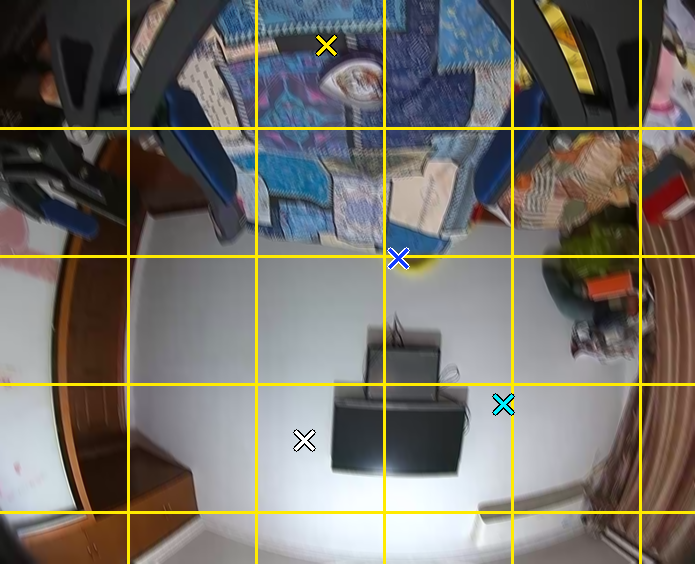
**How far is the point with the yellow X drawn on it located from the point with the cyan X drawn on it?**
~1.80m

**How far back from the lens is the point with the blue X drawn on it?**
~1.66m

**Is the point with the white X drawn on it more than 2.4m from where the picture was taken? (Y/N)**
N

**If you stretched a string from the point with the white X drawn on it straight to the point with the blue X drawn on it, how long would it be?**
~1.24m

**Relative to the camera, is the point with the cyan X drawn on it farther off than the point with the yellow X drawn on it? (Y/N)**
Y

